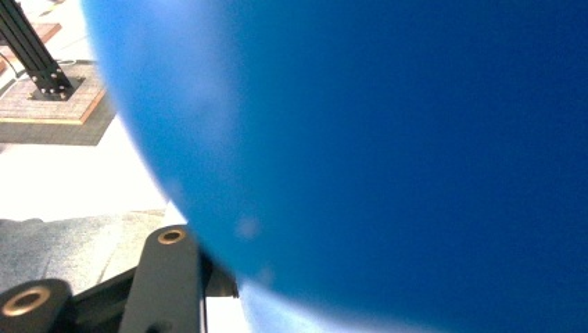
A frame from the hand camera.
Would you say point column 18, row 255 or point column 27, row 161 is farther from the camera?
point column 27, row 161
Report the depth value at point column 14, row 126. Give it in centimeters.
115.2 cm
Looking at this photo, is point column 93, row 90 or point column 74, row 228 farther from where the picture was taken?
point column 93, row 90
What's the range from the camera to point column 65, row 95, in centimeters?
122.8 cm
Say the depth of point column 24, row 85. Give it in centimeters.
125.5 cm
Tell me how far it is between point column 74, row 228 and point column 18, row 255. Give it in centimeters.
4.9 cm
